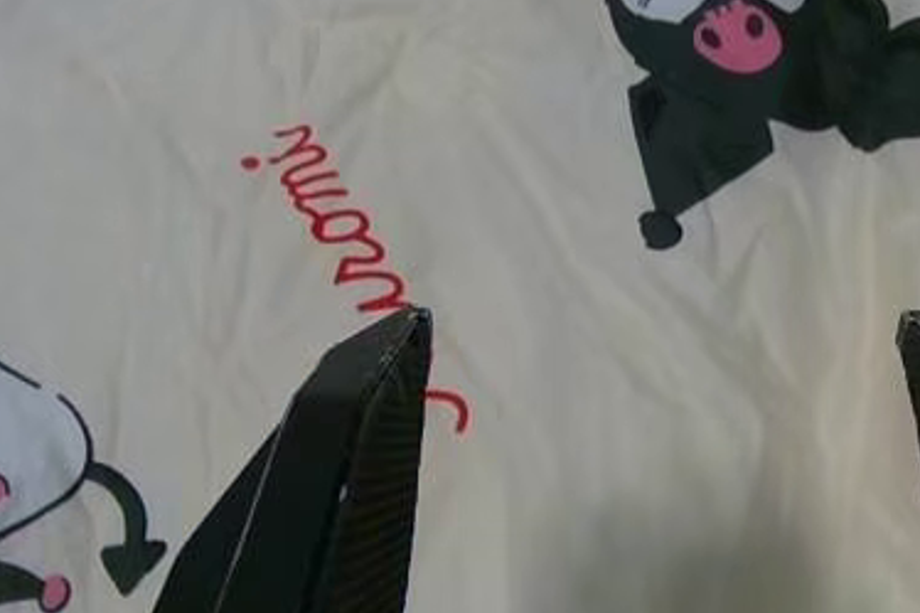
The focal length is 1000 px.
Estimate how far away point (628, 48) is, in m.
0.45
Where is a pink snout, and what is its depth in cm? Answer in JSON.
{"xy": [736, 35], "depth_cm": 45.3}
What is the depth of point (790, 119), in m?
0.43
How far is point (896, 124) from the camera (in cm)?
43.9
